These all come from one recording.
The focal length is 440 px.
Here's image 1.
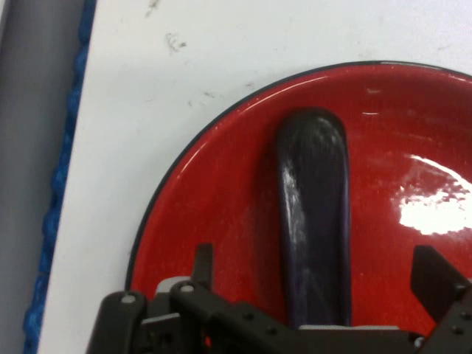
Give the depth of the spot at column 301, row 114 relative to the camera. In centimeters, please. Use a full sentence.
The z-distance from the camera to the spot at column 301, row 114 is 24.4 cm.
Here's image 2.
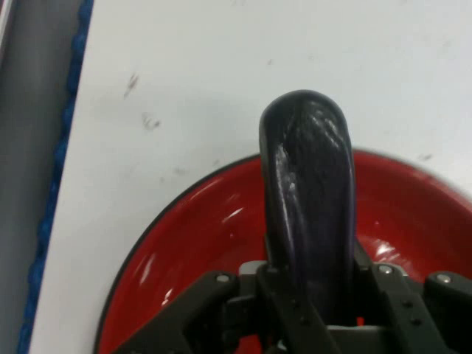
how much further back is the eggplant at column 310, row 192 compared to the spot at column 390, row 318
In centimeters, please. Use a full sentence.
Taking the spot at column 390, row 318 as the reference, the eggplant at column 310, row 192 is farther away by 5.0 cm.
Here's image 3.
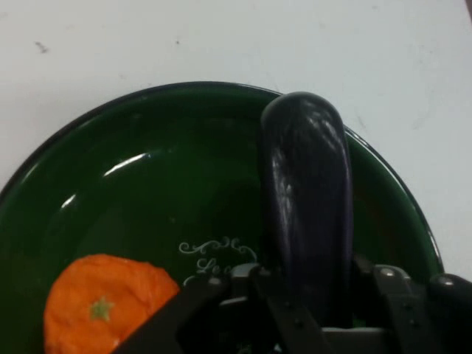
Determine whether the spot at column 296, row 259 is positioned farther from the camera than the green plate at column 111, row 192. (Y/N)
N
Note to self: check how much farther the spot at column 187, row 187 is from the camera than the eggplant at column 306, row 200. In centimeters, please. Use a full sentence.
The offset in depth of the spot at column 187, row 187 relative to the eggplant at column 306, row 200 is 9.4 cm.
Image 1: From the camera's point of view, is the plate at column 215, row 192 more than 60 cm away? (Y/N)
N
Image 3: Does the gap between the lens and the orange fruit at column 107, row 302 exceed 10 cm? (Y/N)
Y
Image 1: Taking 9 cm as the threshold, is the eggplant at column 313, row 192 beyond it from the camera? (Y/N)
Y
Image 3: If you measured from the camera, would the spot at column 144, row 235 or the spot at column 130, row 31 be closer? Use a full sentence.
The nearer to the camera, of the spot at column 144, row 235 and the spot at column 130, row 31, is the spot at column 144, row 235.
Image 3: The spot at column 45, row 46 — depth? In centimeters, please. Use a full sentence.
From the lens, the spot at column 45, row 46 is about 28.1 cm away.
